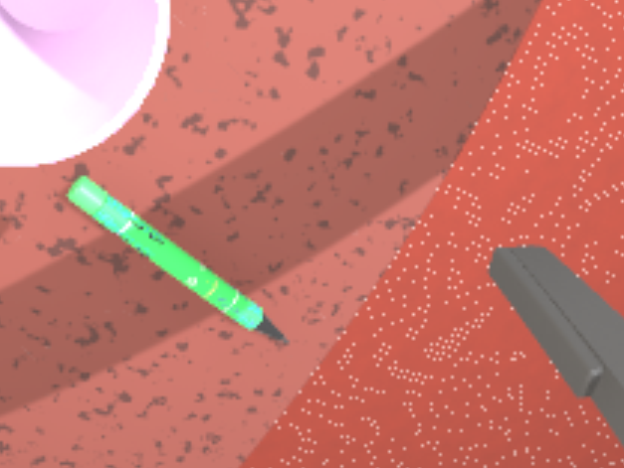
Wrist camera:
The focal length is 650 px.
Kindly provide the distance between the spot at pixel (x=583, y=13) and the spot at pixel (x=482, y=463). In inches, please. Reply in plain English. About 46.8 in apart.
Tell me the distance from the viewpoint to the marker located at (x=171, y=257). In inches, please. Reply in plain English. 11.5 in.
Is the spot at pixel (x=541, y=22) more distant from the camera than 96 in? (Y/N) N
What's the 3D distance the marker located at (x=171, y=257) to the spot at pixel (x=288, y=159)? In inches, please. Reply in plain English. Just about 2.7 in.
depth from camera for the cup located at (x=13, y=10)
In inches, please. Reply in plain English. The camera is 8.9 in from the cup located at (x=13, y=10).
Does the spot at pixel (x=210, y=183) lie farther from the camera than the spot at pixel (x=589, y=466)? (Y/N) N
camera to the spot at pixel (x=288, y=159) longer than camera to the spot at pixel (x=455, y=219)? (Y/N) N
